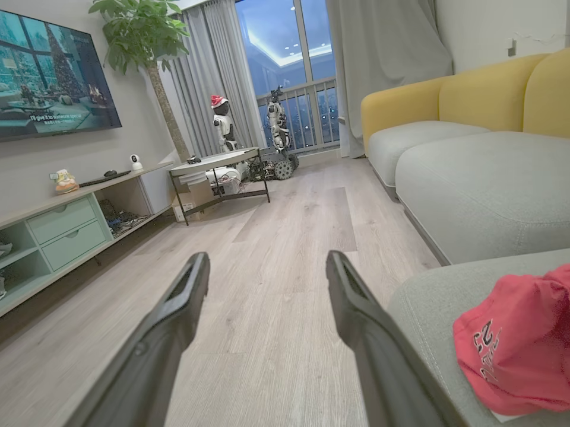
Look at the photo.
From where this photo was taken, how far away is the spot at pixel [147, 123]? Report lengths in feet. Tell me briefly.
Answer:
The depth is 9.1 ft.
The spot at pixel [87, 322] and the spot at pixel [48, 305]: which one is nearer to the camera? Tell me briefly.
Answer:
I'd say the spot at pixel [87, 322].
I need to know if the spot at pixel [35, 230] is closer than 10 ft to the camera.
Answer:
Yes
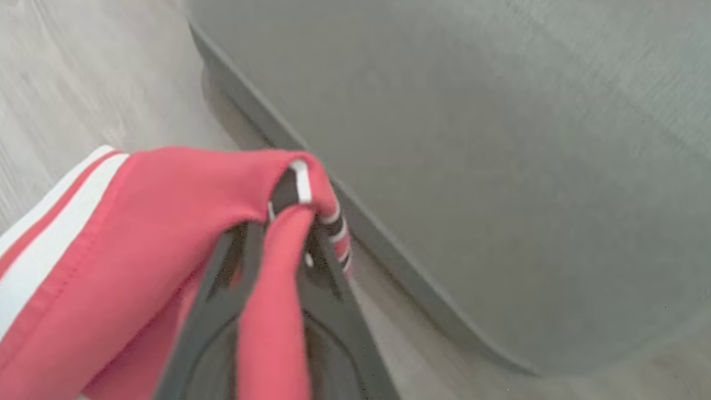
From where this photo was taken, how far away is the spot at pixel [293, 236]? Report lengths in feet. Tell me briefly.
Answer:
The depth is 0.3 ft.
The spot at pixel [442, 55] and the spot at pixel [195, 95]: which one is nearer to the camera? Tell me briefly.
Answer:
I'd say the spot at pixel [442, 55].
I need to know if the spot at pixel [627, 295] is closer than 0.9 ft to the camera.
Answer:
No
